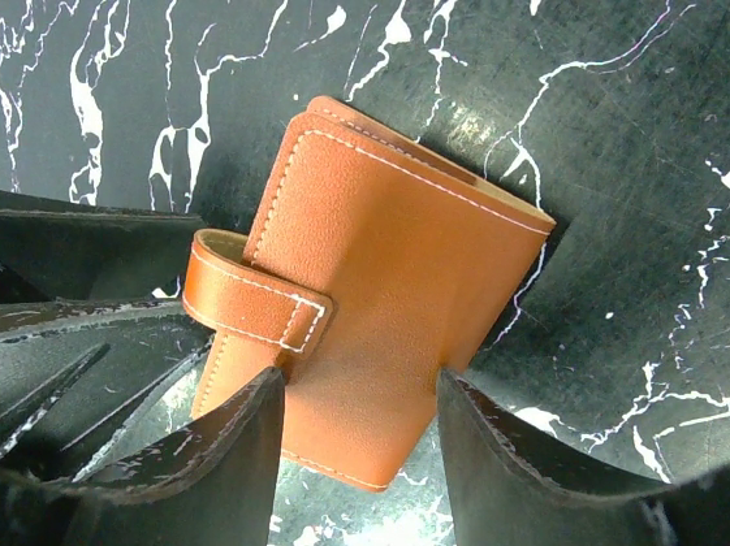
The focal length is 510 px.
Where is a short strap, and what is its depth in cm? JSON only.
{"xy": [230, 298], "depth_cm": 13.3}
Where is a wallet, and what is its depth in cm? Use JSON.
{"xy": [381, 260], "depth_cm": 13.1}
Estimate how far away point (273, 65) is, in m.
0.167
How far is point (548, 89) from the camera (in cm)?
13.2
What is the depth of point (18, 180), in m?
0.243
